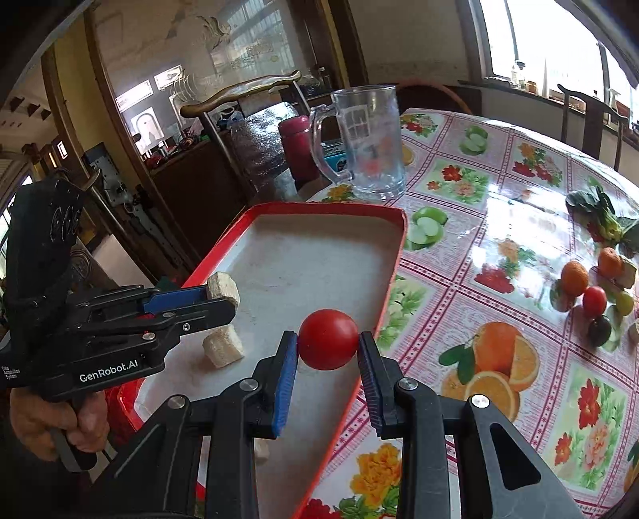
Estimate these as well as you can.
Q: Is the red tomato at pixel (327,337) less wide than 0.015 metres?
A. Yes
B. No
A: B
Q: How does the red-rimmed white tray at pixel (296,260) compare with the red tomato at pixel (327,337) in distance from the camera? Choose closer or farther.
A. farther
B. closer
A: A
